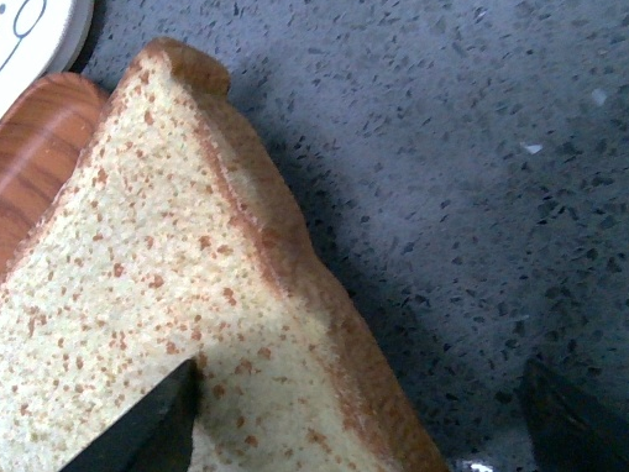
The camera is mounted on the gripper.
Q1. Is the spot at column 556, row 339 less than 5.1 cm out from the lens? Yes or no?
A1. No

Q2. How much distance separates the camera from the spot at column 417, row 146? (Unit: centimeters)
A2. 11.8 cm.

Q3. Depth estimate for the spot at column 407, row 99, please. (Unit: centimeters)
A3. It's roughly 12.1 cm from the lens.

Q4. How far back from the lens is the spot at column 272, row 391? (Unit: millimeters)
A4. Depth: 86 mm.

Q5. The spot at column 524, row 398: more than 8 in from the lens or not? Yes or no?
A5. No

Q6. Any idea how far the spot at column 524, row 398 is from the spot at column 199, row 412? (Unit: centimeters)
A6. I'd say 6.7 cm.

